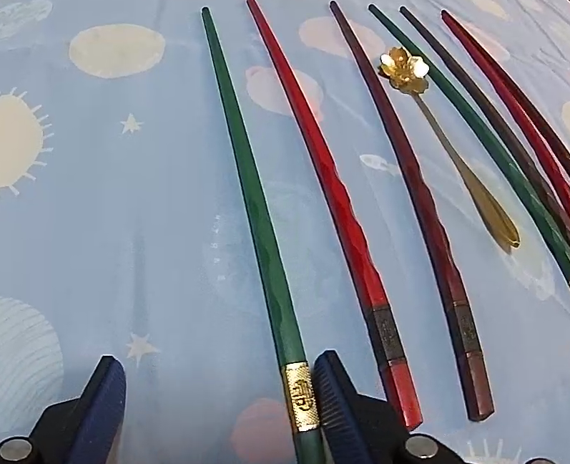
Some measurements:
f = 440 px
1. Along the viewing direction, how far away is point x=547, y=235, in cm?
That's 17.1 cm.
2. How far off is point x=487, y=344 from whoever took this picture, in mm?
About 139 mm.
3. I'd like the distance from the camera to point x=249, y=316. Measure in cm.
That's 13.2 cm.
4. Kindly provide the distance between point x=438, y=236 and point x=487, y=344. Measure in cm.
Roughly 4.3 cm.
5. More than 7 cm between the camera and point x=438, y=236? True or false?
True
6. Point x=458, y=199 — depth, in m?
Close to 0.173 m.
